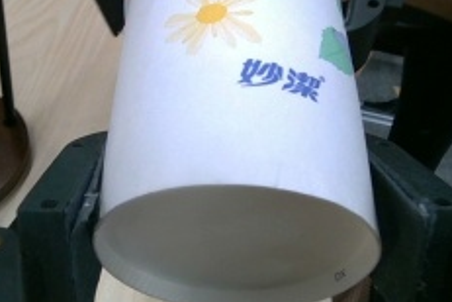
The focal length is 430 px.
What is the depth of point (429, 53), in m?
0.395
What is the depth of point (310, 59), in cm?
7.2
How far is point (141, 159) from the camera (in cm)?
6.7
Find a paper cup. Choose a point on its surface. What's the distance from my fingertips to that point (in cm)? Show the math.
Where the fingertips would meet: at (222, 163), depth ≈ 11.4 cm
Paper cup: at (235, 228), depth ≈ 7.0 cm
Forward = object depth − fingertip depth = 7.0 − 11.4 = -4.4 cm
Right of the fingertips ≈ -0.1 cm
Down from the fingertips ≈ 0.8 cm
Straight-line distance = √(forward² + right² + down²) = √((-4.4)² + (-0.1)² + 0.8²) = 4.5 cm
